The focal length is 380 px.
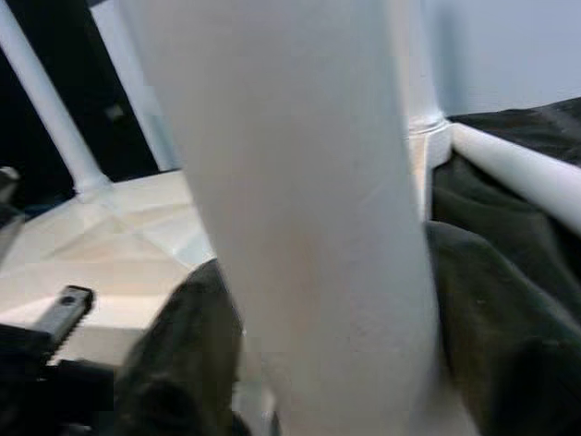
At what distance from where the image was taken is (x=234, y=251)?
6.1 cm

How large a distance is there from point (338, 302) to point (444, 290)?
20mm

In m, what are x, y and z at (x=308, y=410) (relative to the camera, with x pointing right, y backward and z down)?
(0.003, -0.071, 0.036)

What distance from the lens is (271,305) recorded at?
62mm

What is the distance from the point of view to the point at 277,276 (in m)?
0.059

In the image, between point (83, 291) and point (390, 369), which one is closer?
point (390, 369)

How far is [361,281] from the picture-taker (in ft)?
0.192

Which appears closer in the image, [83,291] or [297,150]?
[297,150]

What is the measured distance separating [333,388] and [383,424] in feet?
0.043

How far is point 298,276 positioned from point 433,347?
1.17 inches

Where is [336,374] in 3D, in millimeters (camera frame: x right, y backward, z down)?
(8, -65, 27)

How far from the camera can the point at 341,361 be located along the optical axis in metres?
0.064

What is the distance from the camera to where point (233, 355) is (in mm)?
68

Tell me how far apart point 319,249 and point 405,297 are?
18 mm

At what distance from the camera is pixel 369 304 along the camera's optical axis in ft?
0.198

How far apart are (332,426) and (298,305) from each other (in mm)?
29

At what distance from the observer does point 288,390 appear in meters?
0.071

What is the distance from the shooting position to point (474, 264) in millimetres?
64

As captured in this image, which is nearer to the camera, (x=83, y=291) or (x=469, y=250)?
(x=469, y=250)

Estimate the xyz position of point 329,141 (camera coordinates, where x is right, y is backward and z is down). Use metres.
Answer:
(0.005, -0.053, -0.011)
